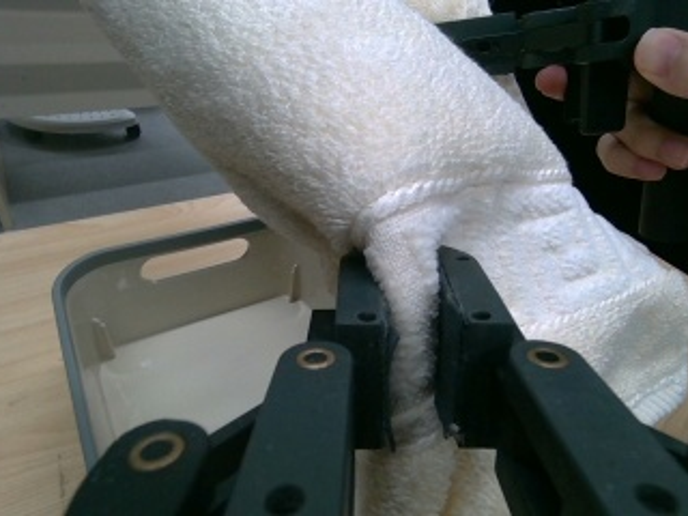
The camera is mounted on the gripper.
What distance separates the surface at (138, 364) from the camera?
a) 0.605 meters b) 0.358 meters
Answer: b
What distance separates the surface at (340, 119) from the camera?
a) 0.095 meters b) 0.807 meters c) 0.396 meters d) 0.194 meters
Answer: a
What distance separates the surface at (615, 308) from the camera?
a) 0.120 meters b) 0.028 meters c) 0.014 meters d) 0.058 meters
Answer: a
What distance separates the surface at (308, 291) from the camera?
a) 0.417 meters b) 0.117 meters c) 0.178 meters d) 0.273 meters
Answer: a
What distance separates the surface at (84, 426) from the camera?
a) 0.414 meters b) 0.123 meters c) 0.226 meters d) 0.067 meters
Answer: c
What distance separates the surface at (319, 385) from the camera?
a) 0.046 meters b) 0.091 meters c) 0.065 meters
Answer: c
